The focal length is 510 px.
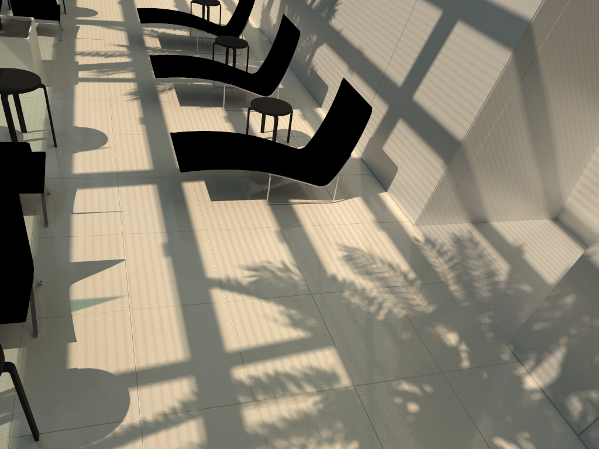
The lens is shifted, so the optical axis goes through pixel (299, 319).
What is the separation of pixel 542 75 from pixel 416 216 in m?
1.85

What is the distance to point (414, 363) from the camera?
14.4 ft

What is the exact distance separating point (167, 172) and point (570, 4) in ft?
14.7

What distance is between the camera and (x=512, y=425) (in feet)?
13.2

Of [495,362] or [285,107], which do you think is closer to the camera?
[495,362]

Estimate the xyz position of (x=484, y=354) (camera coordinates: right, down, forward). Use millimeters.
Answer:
(1658, 317, 4582)

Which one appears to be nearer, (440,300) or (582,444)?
(582,444)

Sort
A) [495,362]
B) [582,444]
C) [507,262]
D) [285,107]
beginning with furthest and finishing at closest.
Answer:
1. [285,107]
2. [507,262]
3. [495,362]
4. [582,444]

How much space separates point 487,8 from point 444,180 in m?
1.71

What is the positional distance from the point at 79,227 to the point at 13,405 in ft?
7.17

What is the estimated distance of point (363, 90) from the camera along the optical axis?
284 inches

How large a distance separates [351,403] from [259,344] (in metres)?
0.91

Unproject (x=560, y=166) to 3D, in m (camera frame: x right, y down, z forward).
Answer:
(3.10, -1.82, 6.06)

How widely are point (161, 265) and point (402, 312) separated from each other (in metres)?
2.33

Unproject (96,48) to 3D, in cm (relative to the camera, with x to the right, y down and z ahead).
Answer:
(-352, -469, 884)

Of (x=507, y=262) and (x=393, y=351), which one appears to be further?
(x=507, y=262)

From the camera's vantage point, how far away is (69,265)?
4.65 meters

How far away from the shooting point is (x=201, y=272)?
485 cm

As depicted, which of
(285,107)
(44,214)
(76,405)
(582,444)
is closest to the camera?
(76,405)

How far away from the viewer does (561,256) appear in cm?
601

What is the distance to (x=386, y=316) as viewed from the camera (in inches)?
188

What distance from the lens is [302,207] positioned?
598 centimetres

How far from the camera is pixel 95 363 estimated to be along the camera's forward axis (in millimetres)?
3883
